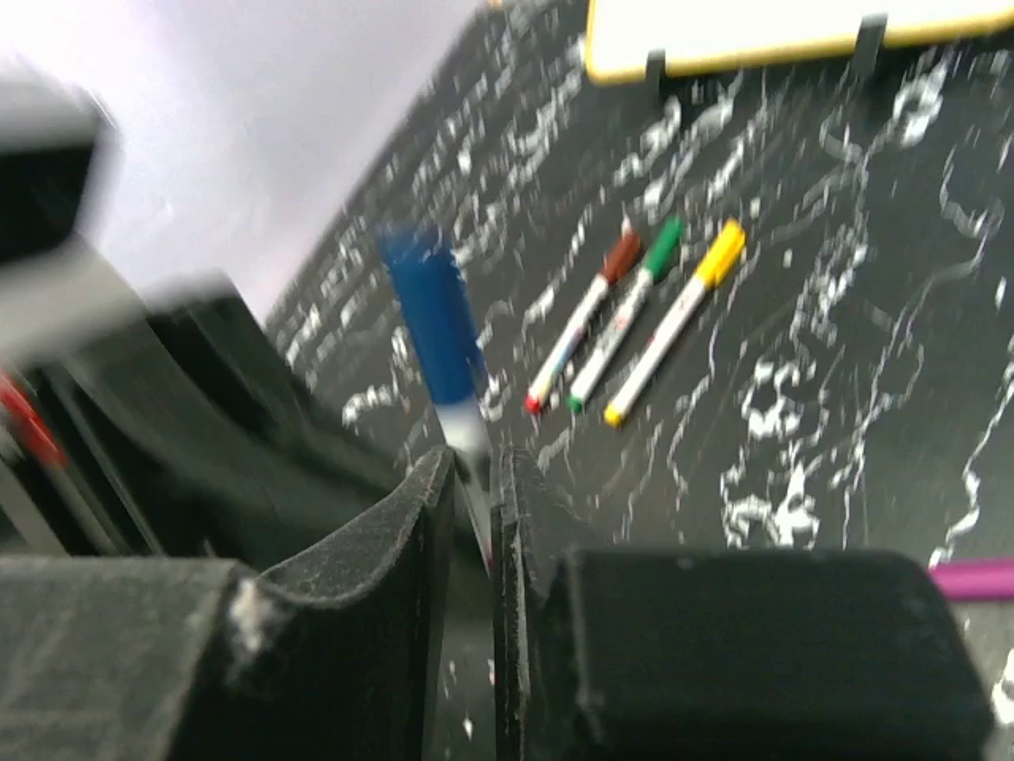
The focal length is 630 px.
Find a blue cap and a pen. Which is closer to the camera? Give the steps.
Blue cap: at (423, 270), depth ≈ 12.6 cm
Pen: at (731, 241), depth ≈ 36.9 cm
Depths: 12.6 < 36.9
Closer to the camera: blue cap
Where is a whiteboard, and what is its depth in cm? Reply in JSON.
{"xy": [705, 35], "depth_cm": 43.1}
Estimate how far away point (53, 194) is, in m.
0.145
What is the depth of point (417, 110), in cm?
74.2
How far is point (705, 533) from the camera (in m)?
0.308
